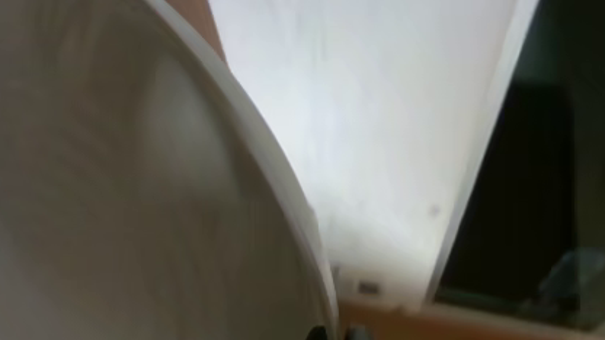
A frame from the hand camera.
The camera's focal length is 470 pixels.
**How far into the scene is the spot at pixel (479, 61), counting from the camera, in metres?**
Maybe 0.552 metres.

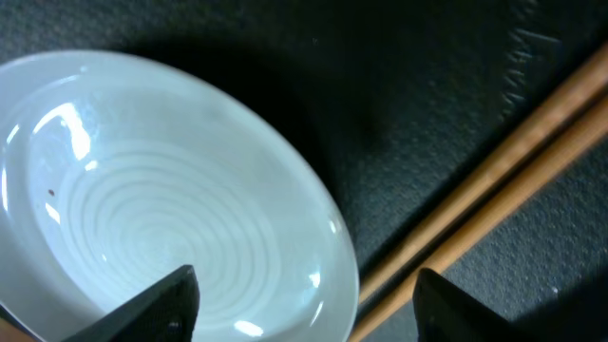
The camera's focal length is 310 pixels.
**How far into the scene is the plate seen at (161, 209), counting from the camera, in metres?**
Maybe 0.148 metres.

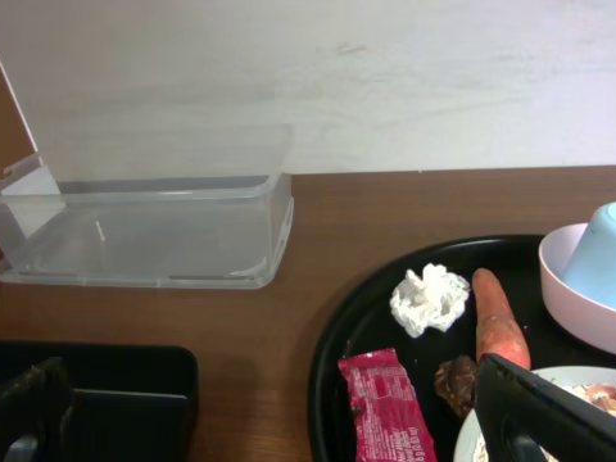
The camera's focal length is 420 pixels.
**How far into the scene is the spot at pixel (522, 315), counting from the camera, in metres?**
Maybe 0.342 metres.

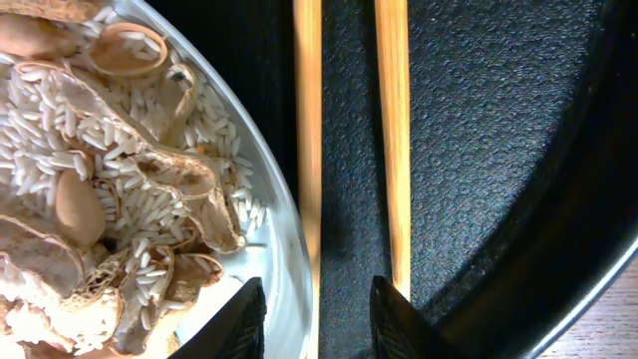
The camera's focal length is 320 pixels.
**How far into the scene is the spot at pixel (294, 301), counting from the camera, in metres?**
Maybe 0.108 metres.

